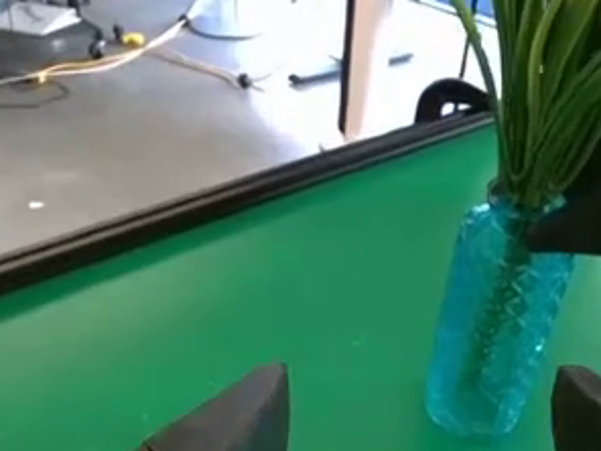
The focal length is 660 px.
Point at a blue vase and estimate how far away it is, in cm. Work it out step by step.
Pixel: (508, 283)
Opposite edges: (440, 307), (550, 329)
Size in pixels = sqrt((550 - 440)^2 + (329 - 307)^2) = 112 px
Actual size ≈ 5.1 cm
Depth = focal length * actual size / size in pixels = 660 * 5.1 / 112 = 30.1 cm
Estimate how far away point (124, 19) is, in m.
3.51
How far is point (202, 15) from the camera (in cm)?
370.2
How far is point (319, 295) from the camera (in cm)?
43.5
